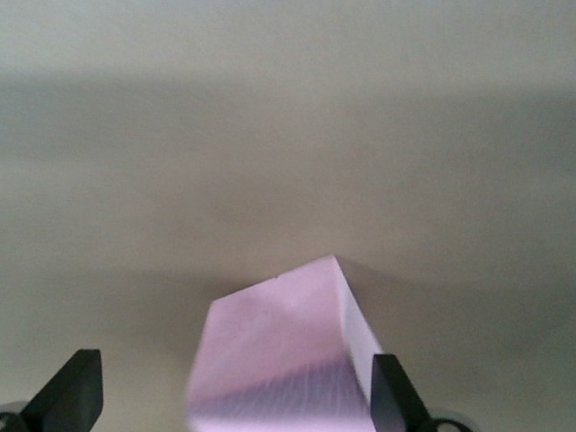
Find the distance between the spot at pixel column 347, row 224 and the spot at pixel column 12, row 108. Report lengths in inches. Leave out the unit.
5.5

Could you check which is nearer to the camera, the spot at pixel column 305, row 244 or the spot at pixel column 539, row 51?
spot at pixel column 539, row 51

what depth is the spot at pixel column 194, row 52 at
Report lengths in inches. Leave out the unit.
6.4

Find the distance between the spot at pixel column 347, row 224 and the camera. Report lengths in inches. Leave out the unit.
7.4

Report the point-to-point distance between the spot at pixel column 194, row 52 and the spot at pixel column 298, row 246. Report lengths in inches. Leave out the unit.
3.4

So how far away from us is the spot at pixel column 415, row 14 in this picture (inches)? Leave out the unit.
6.2

